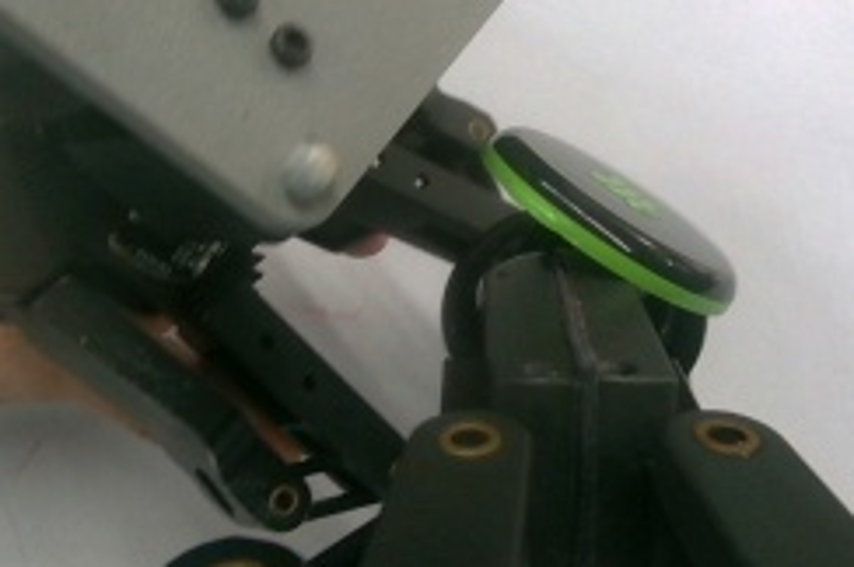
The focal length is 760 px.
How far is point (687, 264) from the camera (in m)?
0.116
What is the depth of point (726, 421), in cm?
9.0
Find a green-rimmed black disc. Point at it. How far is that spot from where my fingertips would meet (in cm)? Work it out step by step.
Where the fingertips would meet: at (541, 316), depth: about 11.2 cm
Green-rimmed black disc: at (593, 208), depth: about 11.9 cm
Ahead = object depth - fingertip depth = 11.9 - 11.2 = 0.7 cm
Right of the fingertips: about 0.9 cm
Down from the fingertips: about -1.7 cm
Straight-line distance = sqrt(ahead^2 + right^2 + down^2) = sqrt(0.7^2 + 0.9^2 + (-1.7)^2) = 2.0 cm
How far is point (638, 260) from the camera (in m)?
0.116
